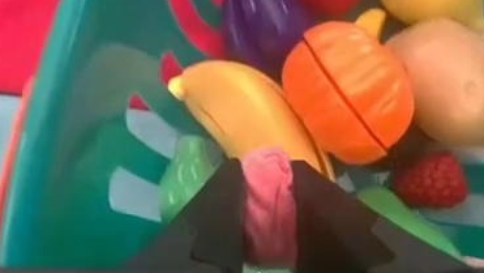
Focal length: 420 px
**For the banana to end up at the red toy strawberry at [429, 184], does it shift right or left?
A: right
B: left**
A: right

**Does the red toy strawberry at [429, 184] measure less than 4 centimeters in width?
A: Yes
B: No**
A: Yes

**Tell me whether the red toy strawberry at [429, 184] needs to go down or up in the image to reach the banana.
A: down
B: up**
B: up

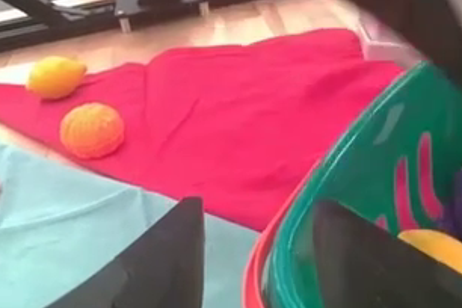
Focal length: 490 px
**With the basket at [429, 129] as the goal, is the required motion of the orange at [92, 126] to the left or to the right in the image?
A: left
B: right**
B: right

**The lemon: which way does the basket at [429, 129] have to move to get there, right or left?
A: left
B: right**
A: left

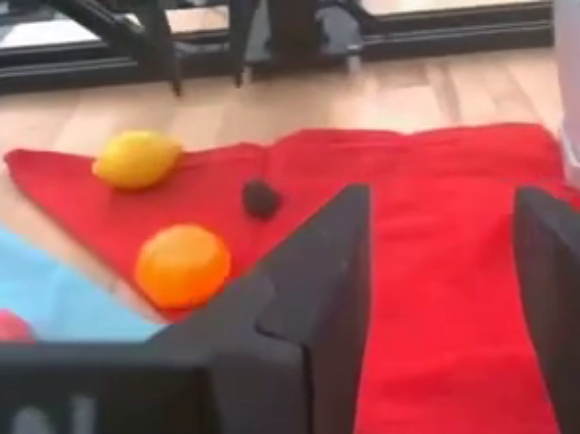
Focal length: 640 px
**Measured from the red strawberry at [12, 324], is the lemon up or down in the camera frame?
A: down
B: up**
B: up

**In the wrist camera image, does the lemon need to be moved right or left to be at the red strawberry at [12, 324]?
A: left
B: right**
A: left

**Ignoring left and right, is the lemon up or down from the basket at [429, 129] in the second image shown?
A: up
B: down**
A: up

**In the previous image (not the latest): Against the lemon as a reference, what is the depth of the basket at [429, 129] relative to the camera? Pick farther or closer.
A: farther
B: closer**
B: closer

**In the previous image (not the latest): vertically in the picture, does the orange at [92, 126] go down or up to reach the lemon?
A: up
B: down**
A: up

